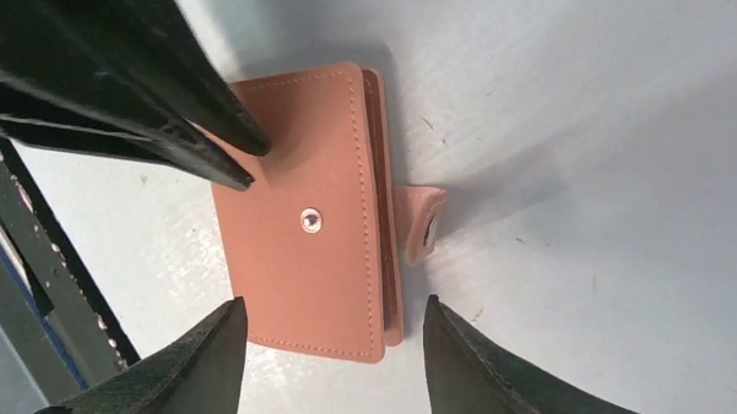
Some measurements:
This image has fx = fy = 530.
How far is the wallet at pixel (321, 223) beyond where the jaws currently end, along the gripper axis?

approximately 0.045 m

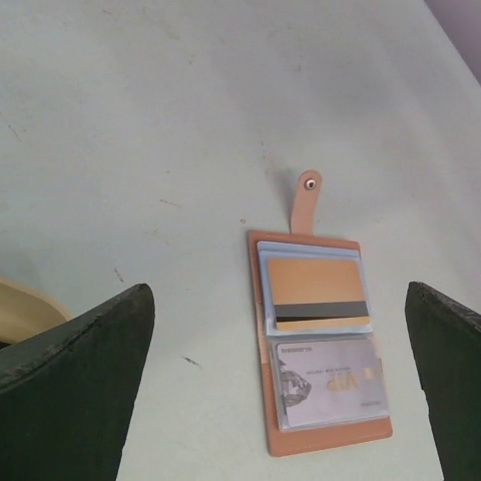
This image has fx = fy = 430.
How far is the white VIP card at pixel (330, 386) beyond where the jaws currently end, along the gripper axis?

approximately 0.034 m

